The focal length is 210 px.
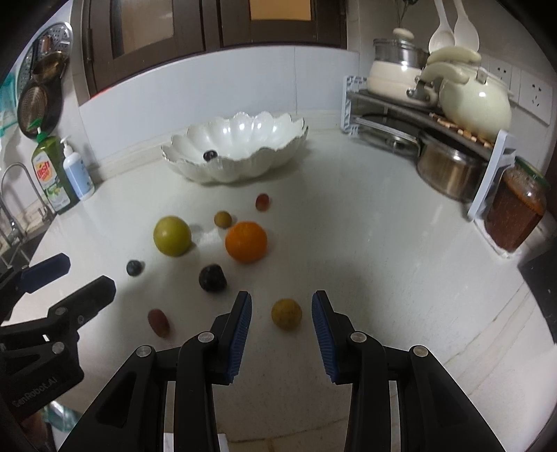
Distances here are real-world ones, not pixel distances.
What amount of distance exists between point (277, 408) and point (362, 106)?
0.63m

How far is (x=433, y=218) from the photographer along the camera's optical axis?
10.74 inches

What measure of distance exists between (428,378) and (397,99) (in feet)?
1.53

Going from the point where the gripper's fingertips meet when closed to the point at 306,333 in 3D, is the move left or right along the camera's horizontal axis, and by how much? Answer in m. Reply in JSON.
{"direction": "right", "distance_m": 0.021}

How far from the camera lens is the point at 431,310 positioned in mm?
175

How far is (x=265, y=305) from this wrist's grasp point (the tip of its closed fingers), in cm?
7.5

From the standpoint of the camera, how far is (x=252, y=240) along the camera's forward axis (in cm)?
21.6

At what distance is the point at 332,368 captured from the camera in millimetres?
67

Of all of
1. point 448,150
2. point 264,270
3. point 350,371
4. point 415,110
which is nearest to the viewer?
point 350,371

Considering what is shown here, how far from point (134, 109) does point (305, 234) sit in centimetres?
53.0

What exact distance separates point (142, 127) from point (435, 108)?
699 mm

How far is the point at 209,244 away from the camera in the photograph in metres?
0.26

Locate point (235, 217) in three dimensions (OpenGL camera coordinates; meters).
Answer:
(-0.063, 0.030, -0.291)

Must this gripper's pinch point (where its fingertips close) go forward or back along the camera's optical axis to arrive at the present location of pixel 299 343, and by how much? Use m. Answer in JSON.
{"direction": "forward", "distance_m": 0.040}

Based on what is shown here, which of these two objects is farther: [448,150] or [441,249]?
[448,150]

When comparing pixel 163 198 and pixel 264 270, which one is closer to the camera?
pixel 264 270

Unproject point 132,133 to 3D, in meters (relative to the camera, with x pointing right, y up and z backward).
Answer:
(-0.394, 0.280, -0.417)

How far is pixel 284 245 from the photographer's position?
0.25m

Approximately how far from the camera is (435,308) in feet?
0.58

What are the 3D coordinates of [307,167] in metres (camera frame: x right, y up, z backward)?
(0.049, 0.135, -0.384)

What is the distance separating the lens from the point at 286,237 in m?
0.26

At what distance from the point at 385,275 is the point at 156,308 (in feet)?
0.82

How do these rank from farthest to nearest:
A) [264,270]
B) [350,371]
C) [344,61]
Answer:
1. [344,61]
2. [264,270]
3. [350,371]

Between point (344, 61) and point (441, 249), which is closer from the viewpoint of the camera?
point (441, 249)

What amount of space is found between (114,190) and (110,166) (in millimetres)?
124

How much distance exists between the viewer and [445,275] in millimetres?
202

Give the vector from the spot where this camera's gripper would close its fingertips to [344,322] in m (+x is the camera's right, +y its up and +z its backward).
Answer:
(0.027, 0.000, 0.042)
